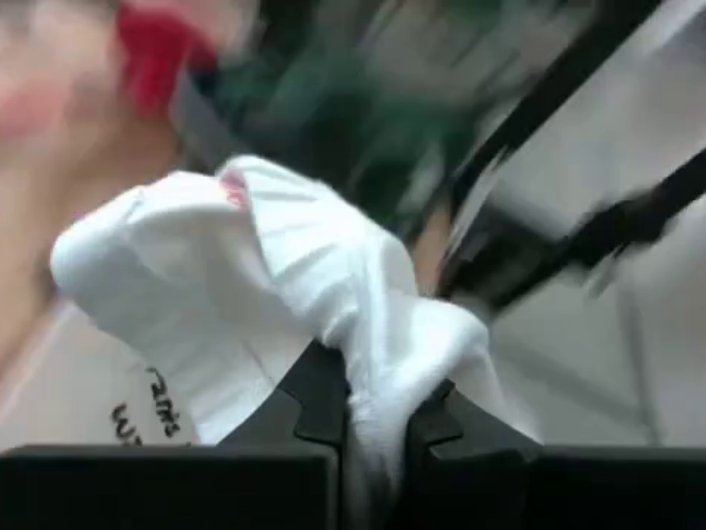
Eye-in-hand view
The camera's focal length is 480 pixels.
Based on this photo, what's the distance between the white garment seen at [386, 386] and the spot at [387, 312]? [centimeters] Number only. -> 2.6
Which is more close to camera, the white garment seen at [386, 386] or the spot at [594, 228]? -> white garment seen at [386, 386]
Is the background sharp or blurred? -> Blurred
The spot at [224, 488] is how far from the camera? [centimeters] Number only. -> 3.4
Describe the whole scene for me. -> A black gripper is holding a bunched-up piece of white fabric in the middle of the view. Behind it, the background is blurred, with dark green and red patches, black bars and a pale tiled floor. Some dark handwriting shows on a light surface at the lower left.
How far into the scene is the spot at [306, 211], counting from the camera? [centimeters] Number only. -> 11.9
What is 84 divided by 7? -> 12
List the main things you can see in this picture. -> White fabric, black gripper jaws, black bars, pale tiled floor, handwritten marks
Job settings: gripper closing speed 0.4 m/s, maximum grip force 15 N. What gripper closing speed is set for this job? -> 0.4 m/s
